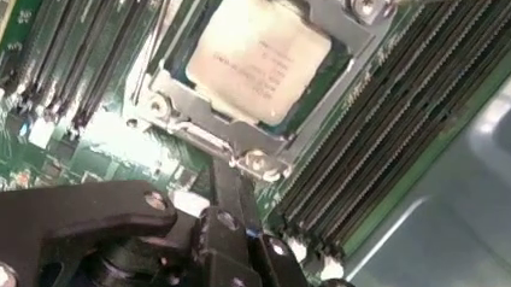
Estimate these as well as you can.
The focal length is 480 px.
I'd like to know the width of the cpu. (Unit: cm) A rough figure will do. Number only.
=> 4
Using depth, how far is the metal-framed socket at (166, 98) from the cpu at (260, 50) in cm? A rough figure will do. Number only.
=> 4
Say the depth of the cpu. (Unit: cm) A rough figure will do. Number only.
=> 17
